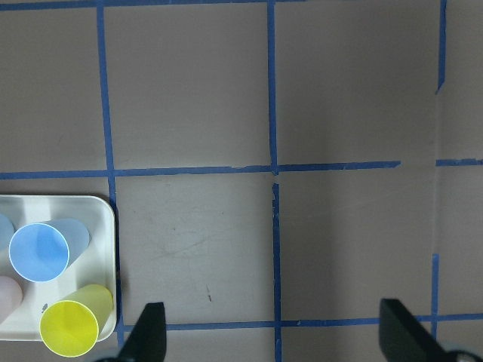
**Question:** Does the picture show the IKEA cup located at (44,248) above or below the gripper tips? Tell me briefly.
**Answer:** In the picture, the IKEA cup located at (44,248) is above the gripper tips.

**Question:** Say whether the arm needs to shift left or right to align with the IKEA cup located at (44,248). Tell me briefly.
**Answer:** I'm going with left.

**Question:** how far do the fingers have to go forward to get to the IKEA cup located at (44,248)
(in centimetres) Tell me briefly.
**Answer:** About 31.6 cm.

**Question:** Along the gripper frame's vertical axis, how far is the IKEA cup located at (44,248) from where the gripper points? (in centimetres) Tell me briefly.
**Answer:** It's 7.0 cm down in the gripper's frame.

